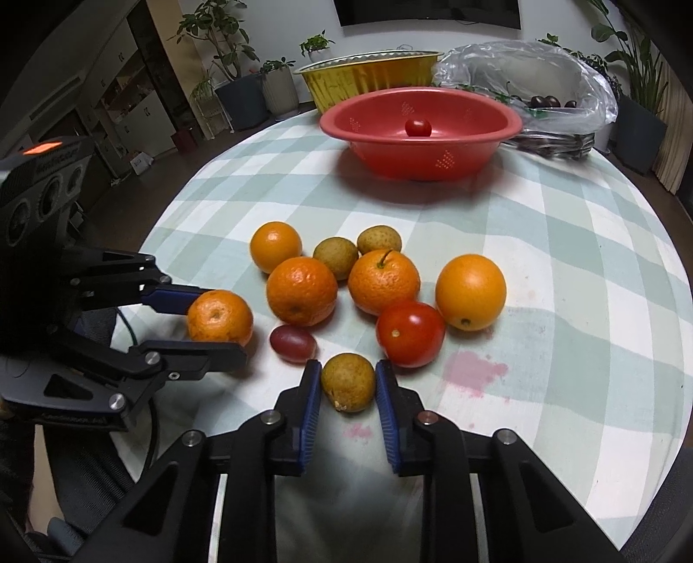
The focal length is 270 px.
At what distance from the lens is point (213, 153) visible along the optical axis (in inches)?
73.10

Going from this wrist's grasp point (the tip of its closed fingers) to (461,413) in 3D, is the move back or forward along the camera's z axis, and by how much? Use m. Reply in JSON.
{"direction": "back", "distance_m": 0.020}

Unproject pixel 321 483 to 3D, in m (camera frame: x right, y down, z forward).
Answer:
(-0.012, 0.086, 0.103)

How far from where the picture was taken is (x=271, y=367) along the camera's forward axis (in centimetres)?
14.4

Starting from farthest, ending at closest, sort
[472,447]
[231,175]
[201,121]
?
[201,121]
[231,175]
[472,447]

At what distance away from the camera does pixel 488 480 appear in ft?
0.194

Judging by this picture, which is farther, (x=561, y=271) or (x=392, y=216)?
(x=392, y=216)

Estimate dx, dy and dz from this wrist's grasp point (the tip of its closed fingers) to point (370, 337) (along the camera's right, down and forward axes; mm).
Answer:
(11, -17, 14)

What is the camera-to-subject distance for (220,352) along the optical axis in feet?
0.382

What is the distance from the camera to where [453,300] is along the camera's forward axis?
115 millimetres

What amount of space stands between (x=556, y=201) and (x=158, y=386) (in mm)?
313

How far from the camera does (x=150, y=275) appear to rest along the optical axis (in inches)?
5.06

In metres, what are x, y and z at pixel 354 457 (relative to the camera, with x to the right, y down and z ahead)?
(0.003, 0.073, 0.109)

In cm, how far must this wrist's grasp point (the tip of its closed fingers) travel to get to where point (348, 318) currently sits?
3.5

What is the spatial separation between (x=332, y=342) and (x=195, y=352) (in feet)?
0.240

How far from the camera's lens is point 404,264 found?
0.132m

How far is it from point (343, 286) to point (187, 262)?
0.162m

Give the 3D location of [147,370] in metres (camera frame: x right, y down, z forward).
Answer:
(-0.084, 0.029, 0.086)

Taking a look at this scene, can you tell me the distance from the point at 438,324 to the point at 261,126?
8.331 ft

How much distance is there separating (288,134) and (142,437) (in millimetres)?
432

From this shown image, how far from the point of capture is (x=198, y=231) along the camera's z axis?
0.246m

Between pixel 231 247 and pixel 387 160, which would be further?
pixel 231 247

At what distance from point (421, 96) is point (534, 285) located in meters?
0.264

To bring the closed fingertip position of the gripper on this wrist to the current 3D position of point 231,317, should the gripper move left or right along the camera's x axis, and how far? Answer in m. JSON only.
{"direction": "left", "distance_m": 0.060}

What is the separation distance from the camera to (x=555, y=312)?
122mm

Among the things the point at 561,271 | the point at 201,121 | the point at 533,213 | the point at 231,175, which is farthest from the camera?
the point at 201,121

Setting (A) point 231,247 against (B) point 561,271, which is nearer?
(B) point 561,271
